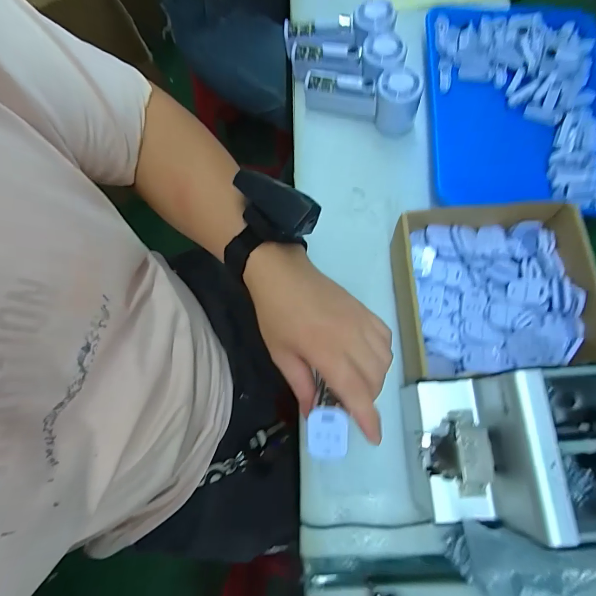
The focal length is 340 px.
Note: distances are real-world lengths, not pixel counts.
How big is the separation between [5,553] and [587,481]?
17.27 inches

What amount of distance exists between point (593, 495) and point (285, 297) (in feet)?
1.049

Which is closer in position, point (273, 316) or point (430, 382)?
point (273, 316)

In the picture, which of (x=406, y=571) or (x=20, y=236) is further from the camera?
(x=406, y=571)

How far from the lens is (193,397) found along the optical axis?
13.72 inches

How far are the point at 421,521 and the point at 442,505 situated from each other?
7.3 cm

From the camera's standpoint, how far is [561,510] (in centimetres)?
21.3

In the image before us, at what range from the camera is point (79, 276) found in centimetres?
23.7

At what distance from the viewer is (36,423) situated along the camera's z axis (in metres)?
0.228

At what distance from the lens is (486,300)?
15.03 inches

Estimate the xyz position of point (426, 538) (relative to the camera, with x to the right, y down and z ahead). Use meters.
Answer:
(0.137, 0.256, 0.329)

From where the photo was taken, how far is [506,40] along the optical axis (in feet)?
1.653

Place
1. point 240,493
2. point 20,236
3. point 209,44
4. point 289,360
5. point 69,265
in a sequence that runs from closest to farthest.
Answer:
point 20,236, point 69,265, point 289,360, point 240,493, point 209,44

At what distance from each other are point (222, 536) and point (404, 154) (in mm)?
587

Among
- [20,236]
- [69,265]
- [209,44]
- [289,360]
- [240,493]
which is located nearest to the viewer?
[20,236]

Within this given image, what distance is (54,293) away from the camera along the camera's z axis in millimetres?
223

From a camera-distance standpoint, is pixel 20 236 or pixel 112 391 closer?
pixel 20 236

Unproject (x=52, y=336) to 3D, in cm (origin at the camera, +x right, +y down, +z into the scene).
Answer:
(-15.7, 2.7, 22.9)

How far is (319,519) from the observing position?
0.342m

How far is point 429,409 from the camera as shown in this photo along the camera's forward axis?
0.303 m

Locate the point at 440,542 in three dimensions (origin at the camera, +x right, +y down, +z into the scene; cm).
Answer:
(15.2, 26.0, 32.7)

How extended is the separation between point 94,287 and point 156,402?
11.7cm

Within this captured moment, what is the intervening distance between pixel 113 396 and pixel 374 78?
479 mm
